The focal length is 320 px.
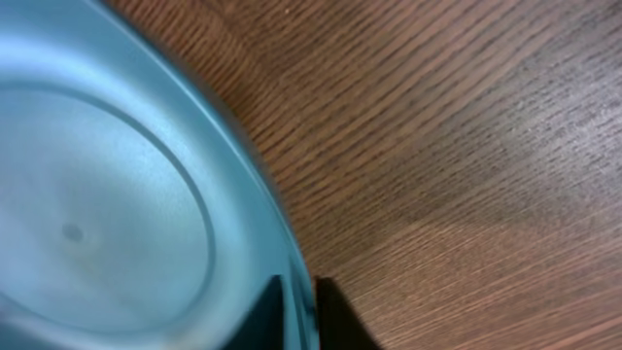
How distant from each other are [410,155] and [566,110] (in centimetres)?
5.1

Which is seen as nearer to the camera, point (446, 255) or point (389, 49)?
point (389, 49)

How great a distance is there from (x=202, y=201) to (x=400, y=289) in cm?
8.9

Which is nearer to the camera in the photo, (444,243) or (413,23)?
(413,23)

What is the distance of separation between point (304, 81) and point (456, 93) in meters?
0.049

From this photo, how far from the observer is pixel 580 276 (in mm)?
126

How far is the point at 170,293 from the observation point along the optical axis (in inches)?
5.40

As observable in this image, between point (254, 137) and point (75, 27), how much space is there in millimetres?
65

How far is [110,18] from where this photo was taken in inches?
3.83

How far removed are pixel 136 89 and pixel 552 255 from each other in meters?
0.166

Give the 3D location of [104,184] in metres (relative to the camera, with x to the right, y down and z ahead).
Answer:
(-0.077, 0.004, 0.118)

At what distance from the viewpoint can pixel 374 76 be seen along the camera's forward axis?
100 mm

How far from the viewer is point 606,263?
0.123m

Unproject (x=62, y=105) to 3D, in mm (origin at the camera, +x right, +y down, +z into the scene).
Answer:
(-84, -23, 107)

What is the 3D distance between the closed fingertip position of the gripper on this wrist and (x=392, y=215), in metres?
0.045

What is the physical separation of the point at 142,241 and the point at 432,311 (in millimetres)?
127

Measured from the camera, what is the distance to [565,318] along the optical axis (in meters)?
0.135

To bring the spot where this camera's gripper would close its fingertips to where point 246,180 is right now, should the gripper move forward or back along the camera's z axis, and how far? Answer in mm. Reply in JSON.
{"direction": "forward", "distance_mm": 19}

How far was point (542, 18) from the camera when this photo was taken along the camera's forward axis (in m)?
0.092

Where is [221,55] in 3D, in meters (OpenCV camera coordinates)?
(-0.028, -0.038, 0.101)

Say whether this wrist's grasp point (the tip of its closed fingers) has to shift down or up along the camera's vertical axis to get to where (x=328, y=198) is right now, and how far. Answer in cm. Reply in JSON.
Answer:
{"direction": "up", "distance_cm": 2.5}

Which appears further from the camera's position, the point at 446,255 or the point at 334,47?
the point at 446,255

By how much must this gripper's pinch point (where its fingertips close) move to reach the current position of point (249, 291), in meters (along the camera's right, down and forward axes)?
(-0.025, 0.015, 0.038)

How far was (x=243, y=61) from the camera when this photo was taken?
0.331ft

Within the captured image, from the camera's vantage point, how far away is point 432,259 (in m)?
0.126
